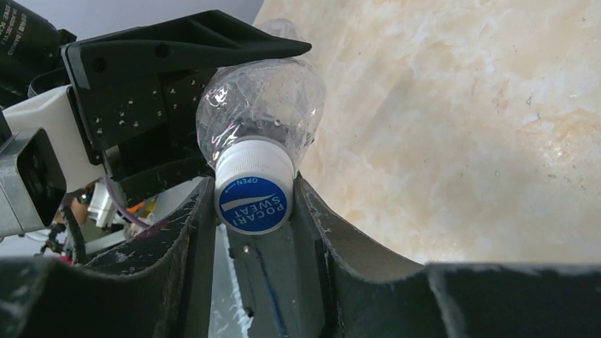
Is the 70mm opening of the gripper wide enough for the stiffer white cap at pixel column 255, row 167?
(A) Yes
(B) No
A

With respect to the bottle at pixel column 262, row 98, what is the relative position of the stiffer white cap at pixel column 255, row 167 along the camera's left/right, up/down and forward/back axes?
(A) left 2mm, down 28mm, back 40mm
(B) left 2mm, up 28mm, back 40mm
A

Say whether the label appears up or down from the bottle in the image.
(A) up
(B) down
B

